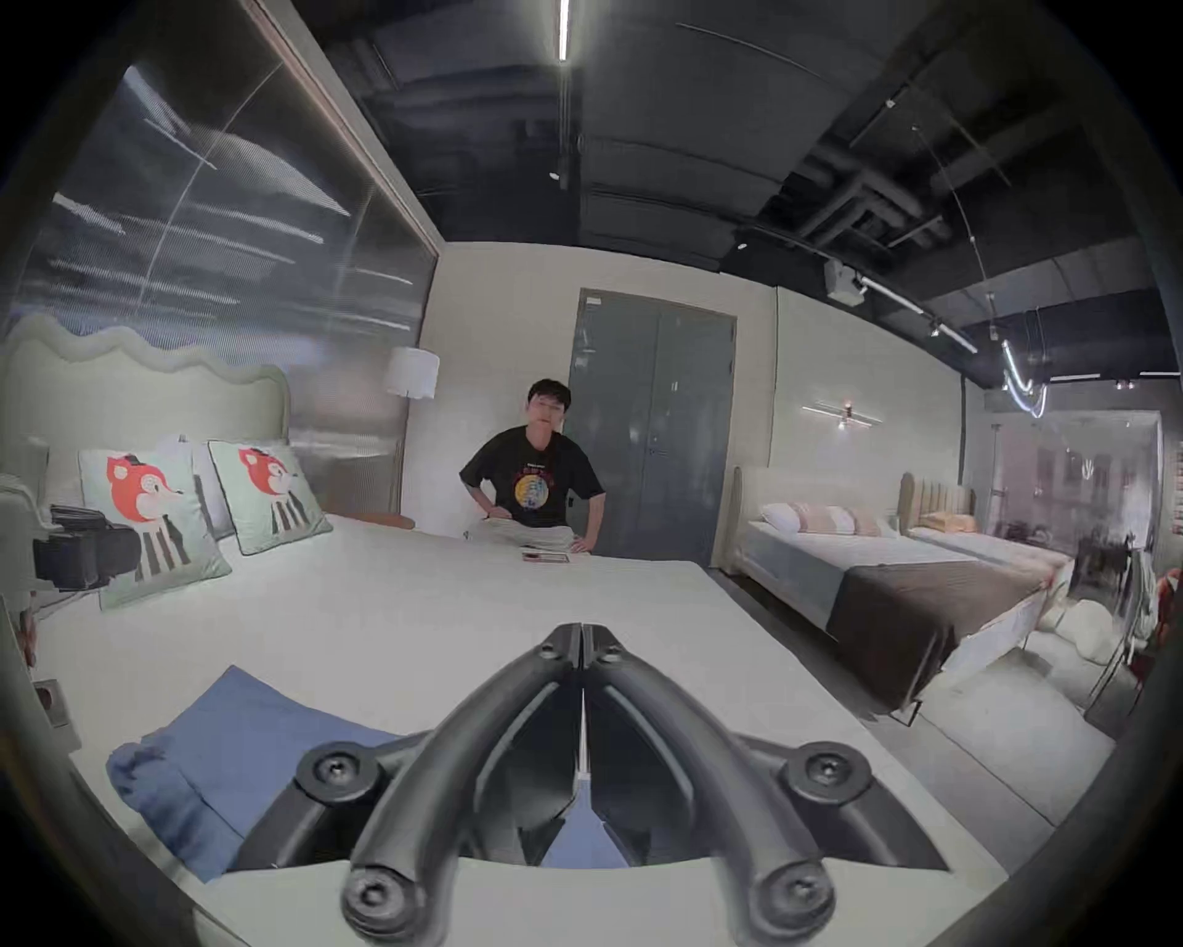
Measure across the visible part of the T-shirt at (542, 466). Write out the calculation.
Physical size ~ 45.2 cm
Edges: (509, 512), (565, 436)
Apparent size = sqrt((565 - 509)**2 + (512 - 436)**2) = 94 px
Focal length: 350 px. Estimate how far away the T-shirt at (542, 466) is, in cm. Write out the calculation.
Depth = focal length * physical size / apparent size = 350 * 45.2 / 94 = 168.3 cm
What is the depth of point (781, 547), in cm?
211.8
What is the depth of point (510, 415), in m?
2.796
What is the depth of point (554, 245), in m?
2.722
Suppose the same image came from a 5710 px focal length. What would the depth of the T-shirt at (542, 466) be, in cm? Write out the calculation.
Depth = focal length * physical size / apparent size = 5710 * 45.2 / 94 = 2745.7 cm
